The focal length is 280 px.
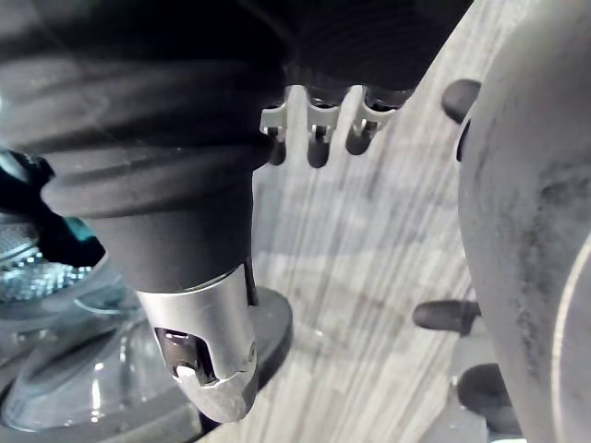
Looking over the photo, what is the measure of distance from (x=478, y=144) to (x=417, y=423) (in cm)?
74.2

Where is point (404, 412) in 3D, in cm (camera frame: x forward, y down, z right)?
(65.6, 42.5, 27.5)

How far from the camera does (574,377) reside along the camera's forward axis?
9.2cm

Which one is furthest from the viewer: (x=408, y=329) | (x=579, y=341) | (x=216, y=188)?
(x=408, y=329)

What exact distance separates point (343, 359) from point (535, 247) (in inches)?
27.13

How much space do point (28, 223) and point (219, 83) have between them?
1.746 ft

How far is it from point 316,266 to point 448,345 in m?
0.320

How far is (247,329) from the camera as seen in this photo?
3.33 inches

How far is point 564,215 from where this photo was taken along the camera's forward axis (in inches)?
3.45

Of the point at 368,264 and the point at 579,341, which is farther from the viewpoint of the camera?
the point at 368,264

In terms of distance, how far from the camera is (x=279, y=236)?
718mm

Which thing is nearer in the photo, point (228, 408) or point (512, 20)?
point (228, 408)

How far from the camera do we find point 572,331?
9.0 centimetres

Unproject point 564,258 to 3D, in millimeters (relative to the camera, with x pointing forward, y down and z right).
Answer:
(89, 9, 90)

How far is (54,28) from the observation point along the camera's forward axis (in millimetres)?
34

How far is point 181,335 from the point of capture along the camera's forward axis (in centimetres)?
7.3

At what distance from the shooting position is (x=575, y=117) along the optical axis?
3.32 inches

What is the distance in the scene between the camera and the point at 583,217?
83 millimetres

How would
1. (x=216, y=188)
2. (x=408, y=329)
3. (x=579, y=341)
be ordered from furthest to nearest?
(x=408, y=329) → (x=579, y=341) → (x=216, y=188)

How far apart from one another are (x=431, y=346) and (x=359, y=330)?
153 millimetres

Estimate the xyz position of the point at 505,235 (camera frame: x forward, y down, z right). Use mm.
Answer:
(111, 2, 87)

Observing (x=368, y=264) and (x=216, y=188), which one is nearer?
(x=216, y=188)

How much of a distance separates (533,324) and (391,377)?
64.7 cm
